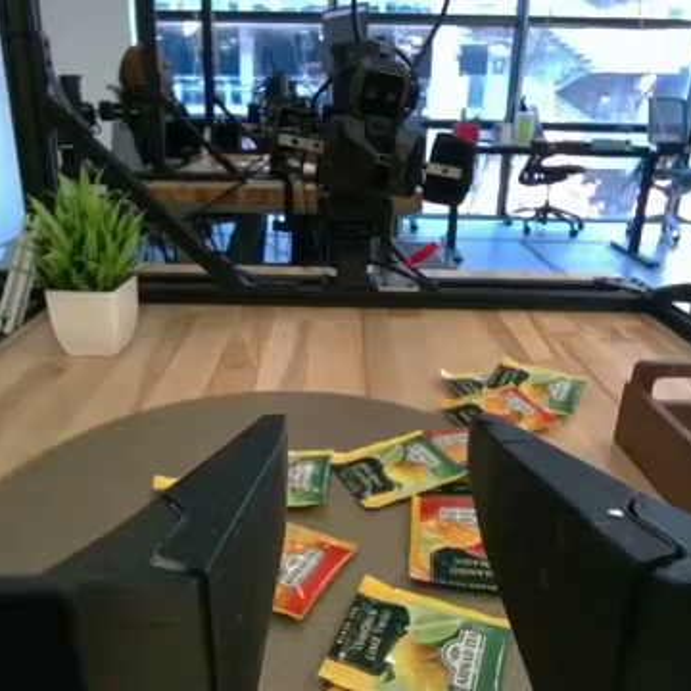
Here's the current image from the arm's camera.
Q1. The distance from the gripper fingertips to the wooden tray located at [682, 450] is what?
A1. roughly 13.6 inches

